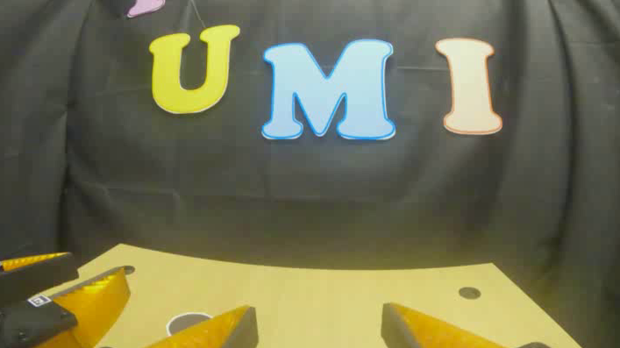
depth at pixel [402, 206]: 740 mm.
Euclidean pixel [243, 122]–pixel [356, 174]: 363 mm.
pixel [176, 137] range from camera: 810 mm.
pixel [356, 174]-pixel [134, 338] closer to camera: Pixel [134, 338].
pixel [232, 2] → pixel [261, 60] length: 288 mm.
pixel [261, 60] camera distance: 757 mm.
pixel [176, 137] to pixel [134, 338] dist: 662 mm.
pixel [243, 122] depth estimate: 788 mm.
